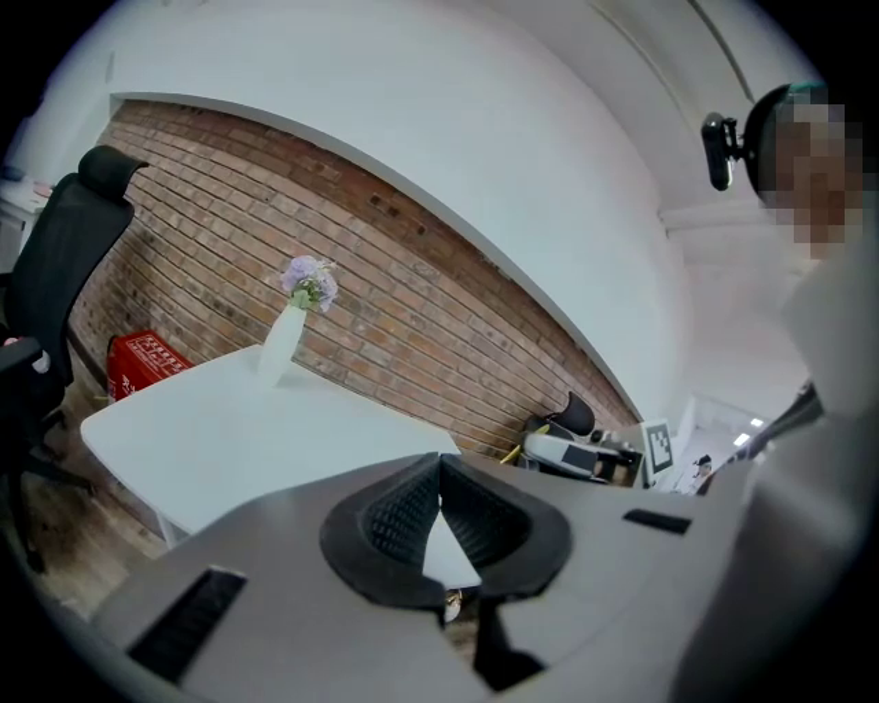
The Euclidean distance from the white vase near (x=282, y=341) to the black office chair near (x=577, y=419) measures 1210 millimeters.
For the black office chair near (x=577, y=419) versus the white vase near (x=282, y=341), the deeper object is the black office chair.
